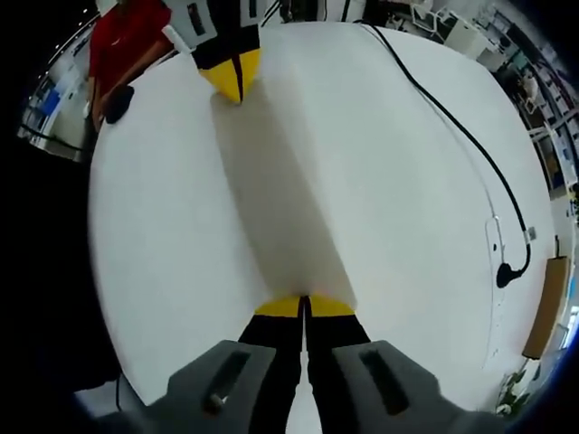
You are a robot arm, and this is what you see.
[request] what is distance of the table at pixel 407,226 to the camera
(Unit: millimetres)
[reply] 159 millimetres
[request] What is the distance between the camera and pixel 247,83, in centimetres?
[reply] 13.3 centimetres
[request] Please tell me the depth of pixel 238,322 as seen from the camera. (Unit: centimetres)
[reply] 14.0 centimetres
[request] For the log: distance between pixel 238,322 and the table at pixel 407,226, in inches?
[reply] 6.9 inches
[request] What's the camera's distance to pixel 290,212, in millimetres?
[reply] 160 millimetres
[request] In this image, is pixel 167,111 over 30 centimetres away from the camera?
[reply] No
